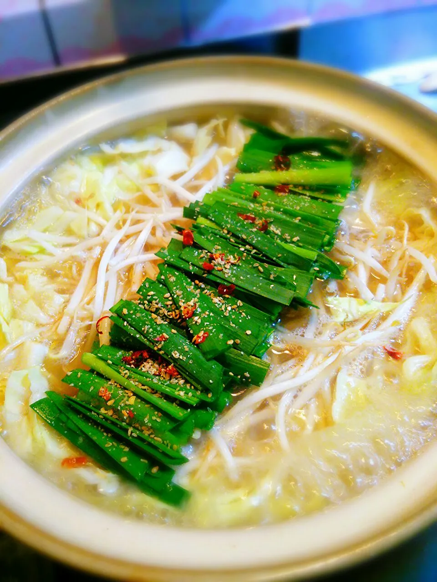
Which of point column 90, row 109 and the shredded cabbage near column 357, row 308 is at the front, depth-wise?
The nearer one is the shredded cabbage near column 357, row 308.
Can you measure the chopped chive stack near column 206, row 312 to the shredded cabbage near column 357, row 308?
I'd say 8.3 centimeters.
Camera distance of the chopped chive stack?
Estimated at 31.6 centimeters.
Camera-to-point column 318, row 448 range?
29.9 centimeters or so.
